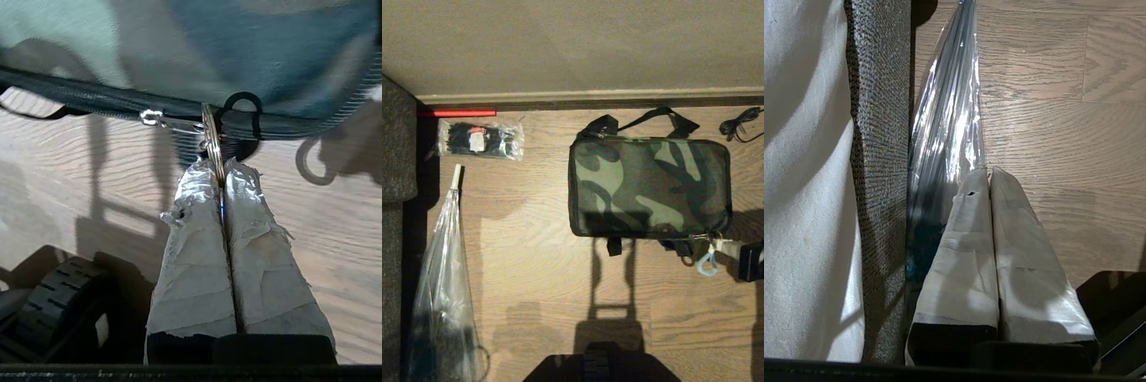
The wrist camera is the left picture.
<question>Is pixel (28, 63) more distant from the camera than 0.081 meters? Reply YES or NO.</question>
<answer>YES</answer>
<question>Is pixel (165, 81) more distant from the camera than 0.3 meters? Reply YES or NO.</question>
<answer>NO</answer>
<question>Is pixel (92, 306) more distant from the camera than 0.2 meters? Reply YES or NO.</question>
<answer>YES</answer>
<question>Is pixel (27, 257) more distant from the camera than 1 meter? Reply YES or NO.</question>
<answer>NO</answer>
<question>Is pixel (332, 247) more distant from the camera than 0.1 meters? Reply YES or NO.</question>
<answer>YES</answer>
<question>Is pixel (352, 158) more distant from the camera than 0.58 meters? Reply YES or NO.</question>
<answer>NO</answer>
